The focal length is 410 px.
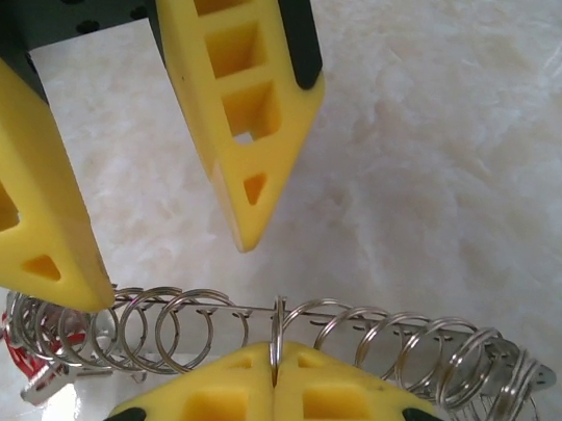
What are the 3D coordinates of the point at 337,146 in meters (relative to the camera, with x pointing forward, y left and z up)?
(0.292, -0.040, 0.046)

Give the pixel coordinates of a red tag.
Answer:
[19,357]

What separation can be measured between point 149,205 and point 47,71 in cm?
16.8

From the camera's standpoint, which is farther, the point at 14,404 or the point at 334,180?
the point at 334,180

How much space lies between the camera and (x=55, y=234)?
7.1 centimetres

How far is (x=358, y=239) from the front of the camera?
24.9 centimetres

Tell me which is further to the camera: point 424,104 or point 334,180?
point 424,104

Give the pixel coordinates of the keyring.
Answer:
[399, 341]

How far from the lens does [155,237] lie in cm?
24.5

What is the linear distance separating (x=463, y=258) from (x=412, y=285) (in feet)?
0.125

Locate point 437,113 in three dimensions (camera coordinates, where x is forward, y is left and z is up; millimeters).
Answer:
(315, -120, 74)

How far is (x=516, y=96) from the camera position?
32.9 cm

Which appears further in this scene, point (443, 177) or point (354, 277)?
point (443, 177)

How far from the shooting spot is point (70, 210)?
0.084 m

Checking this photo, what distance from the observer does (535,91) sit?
333 millimetres

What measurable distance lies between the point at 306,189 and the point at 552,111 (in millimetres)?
211

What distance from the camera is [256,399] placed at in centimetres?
6.7

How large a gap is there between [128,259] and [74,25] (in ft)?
0.496

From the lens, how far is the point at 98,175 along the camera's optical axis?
27.0cm
